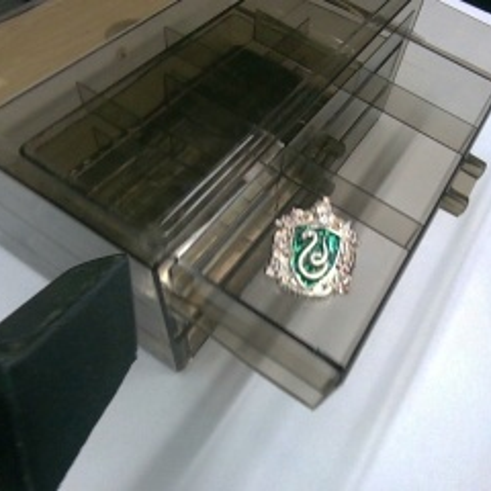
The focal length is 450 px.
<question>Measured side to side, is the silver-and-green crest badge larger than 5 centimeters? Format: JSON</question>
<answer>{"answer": false}</answer>
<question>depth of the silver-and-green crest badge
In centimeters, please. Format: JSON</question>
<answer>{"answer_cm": 17.0}</answer>
